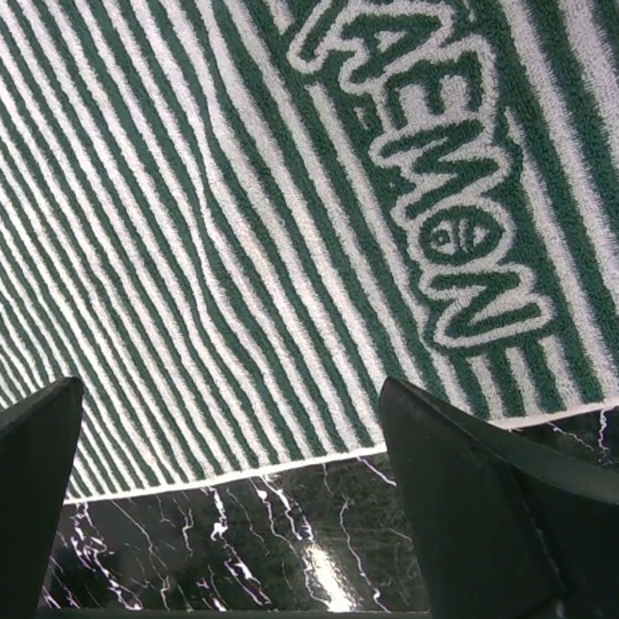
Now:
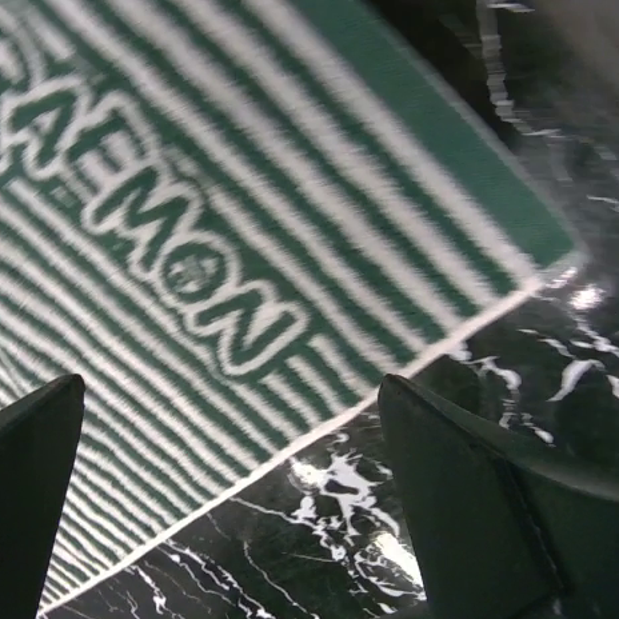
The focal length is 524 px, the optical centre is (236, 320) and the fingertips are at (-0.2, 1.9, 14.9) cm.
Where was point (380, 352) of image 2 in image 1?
[612, 373]
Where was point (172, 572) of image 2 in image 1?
[250, 507]
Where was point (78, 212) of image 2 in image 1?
[369, 138]
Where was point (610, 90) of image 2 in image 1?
out of view
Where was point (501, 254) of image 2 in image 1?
out of view
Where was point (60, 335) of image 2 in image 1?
[276, 248]
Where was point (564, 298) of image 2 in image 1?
out of view
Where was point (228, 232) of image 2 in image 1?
[520, 211]
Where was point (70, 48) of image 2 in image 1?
out of view
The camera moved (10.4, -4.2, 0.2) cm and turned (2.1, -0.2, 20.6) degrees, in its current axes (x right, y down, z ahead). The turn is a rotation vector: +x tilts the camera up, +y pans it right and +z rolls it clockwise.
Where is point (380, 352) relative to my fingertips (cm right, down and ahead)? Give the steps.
In image 1: (612, 373)
Lens distortion: small
Without the rotation = (612, 373) rotated by (-2.1, 0.2, -20.6) degrees = (613, 256)
Shift in x = 613 − 380 = 233 px
Pixels from centre = 613 − 236 = 377 px
Depth = (focal length × move right − pixels from centre × move ahead) ÷ shift = (524 × 10.4 − 377 × 0.2) ÷ 233 = (5449.6 − 75.4) ÷ 233 = 5374.2 ÷ 233 = 23.1 cm
Right of the camera = (x − centre x) × depth ÷ focal length = (380 − 236) × 23.1 ÷ 524 = 6.3 cm
Down from the camera = (y − centre y) × depth ÷ focal length = (352 − 320) × 23.1 ÷ 524 = 1.4 cm
From the fingertips = (right, down, depth) − fingertips = (6.3, 1.4, 23.1) − (-0.2, 1.9, 14.9) = (6.5, -0.5, 8.2) cm
Between the fingers? no
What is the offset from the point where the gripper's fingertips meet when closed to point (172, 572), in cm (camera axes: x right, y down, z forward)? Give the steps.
In image 1: (250, 507)
Lens distortion: small
Without the rotation = (250, 507) rotated by (-2.1, 0.2, -20.6) degrees = (321, 511)
Shift in x = 321 − 172 = 149 px
Pixels from centre = 321 − 236 = 85 px
Depth = (focal length × move right − pixels from centre × move ahead) ÷ shift = (524 × 10.4 − 85 × 0.2) ÷ 149 = (5449.6 − 17) ÷ 149 = 5432.6 ÷ 149 = 36.5 cm
Right of the camera ≈ -4.4 cm
Down from the camera ≈ 17.7 cm
From the fingertips = (right, down, depth) − fingertips = (-4.4, 17.7, 36.5) − (-0.2, 1.9, 14.9) = (-4.2, 15.8, 21.6) cm
Between the fingers? no
